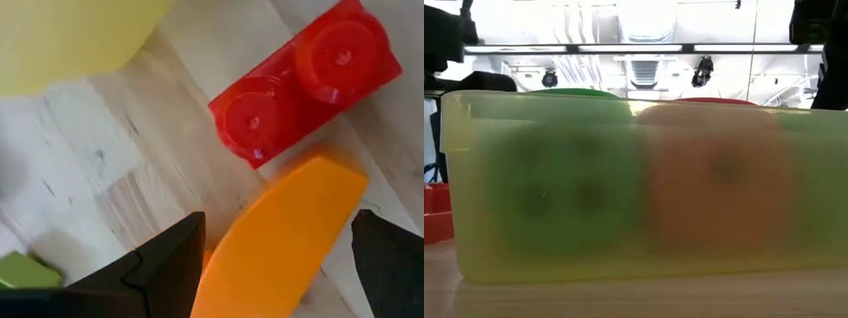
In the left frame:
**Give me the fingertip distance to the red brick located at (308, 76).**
5.1 cm

